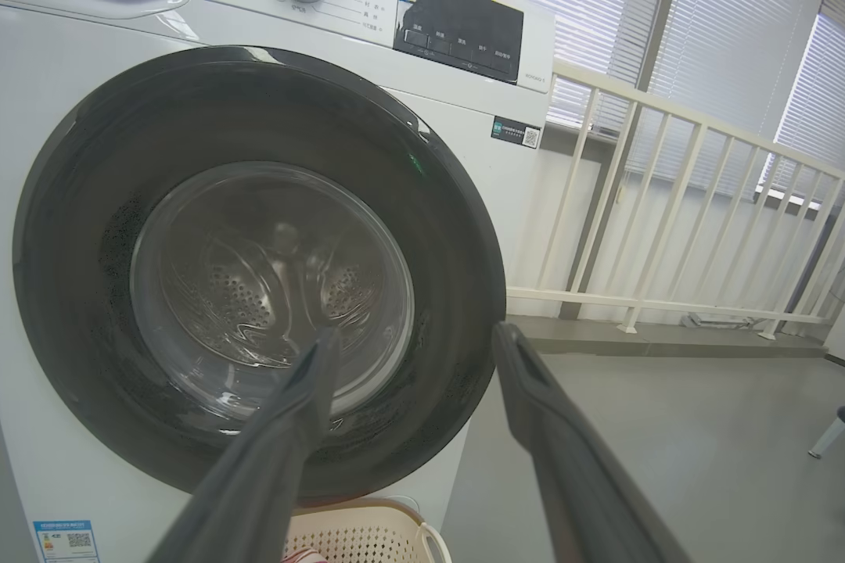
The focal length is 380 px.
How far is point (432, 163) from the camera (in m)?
0.360
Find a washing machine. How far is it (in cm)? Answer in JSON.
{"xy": [244, 163], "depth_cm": 38.4}
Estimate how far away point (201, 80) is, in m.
0.320
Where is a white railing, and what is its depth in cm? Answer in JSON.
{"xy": [772, 272], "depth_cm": 226.0}
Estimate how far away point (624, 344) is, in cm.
182.0
